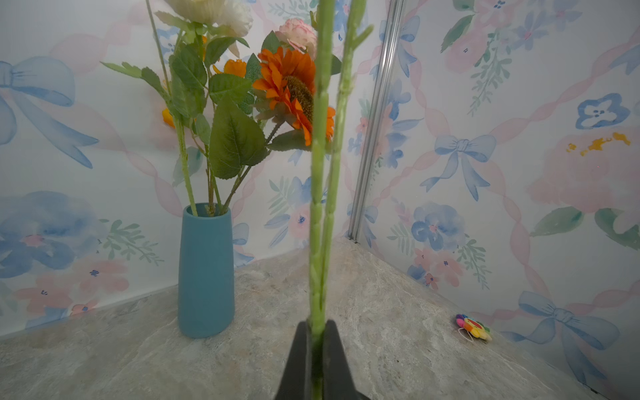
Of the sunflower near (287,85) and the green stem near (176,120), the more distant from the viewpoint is the green stem.
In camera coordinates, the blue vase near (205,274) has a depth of 37 cm.
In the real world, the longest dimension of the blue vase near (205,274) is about 21 cm.
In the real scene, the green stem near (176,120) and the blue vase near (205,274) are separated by 22 cm, point to point.
